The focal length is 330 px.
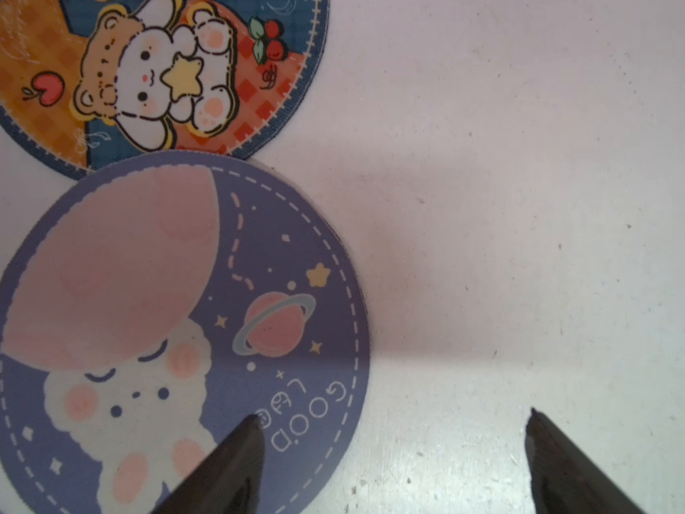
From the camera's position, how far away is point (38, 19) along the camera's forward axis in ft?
0.619

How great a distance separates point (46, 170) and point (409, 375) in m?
0.203

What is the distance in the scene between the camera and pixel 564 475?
2.68 inches

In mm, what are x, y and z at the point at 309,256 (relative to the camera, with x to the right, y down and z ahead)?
(-15, 0, 164)

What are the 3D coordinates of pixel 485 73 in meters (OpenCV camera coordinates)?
(0.073, -0.088, 0.157)

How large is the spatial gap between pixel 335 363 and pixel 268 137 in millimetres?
109

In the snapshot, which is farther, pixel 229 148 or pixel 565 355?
pixel 229 148

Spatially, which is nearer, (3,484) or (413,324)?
(413,324)

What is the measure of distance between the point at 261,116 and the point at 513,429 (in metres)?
0.188

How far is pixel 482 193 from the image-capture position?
15.5 centimetres

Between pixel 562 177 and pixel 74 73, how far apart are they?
250 millimetres

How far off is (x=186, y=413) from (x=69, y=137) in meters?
0.140

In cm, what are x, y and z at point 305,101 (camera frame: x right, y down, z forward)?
(-1.8, -7.4, 17.0)

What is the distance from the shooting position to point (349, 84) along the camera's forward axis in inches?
6.57

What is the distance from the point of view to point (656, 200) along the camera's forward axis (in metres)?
0.142

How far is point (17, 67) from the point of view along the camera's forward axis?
189 mm

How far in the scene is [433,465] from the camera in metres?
0.152

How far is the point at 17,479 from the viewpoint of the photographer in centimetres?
17.8

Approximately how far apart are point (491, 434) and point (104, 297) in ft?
0.640

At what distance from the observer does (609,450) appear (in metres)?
0.141
